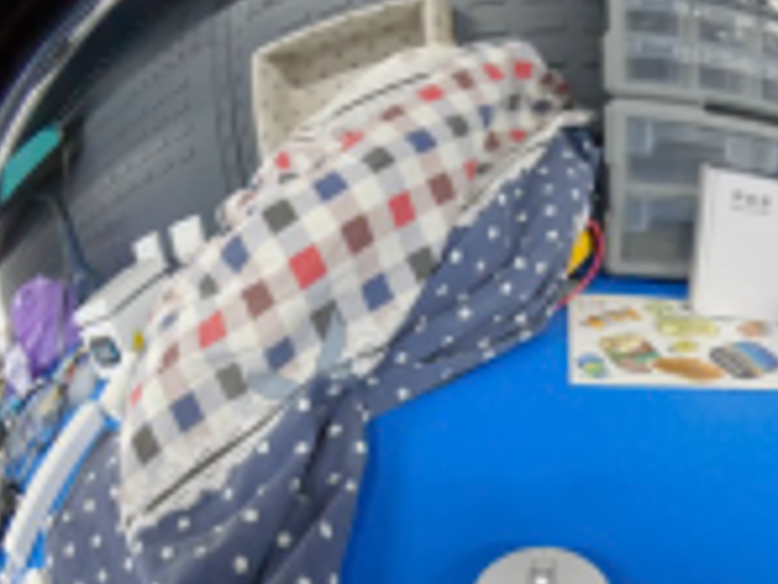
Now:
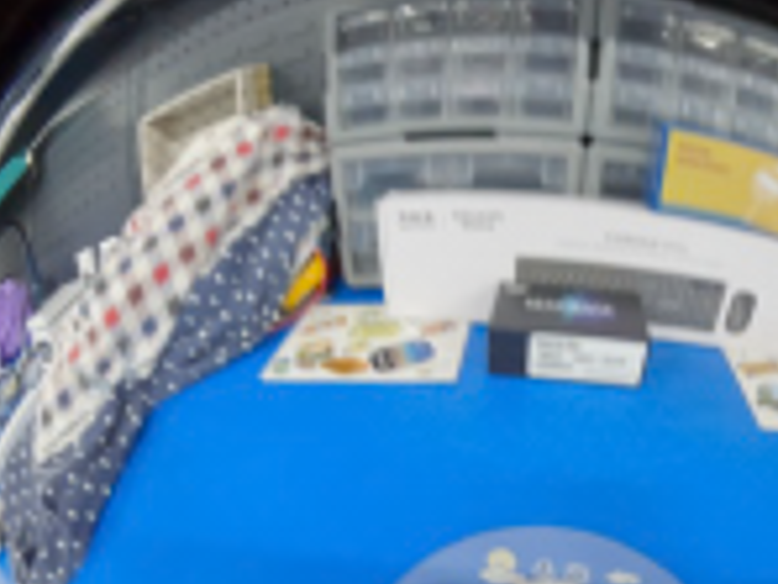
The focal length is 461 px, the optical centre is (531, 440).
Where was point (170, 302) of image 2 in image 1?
[416, 256]
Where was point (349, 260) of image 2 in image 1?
[618, 242]
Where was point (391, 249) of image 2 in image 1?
[718, 234]
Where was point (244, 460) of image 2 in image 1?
[639, 503]
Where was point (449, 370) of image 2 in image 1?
out of view
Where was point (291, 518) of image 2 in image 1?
[776, 577]
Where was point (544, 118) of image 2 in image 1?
out of view
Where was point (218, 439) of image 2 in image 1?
[561, 472]
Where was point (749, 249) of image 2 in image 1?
out of view
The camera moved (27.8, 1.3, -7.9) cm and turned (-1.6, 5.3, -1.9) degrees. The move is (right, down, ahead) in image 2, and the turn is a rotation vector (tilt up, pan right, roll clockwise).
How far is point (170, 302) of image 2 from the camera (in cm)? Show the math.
Match in image 1: (416, 256)
Lens distortion: too large to triangulate
Estimated depth ≈ 34.6 cm
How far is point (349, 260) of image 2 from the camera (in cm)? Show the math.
Match in image 1: (618, 242)
Lens distortion: too large to triangulate
Estimated depth ≈ 50.3 cm
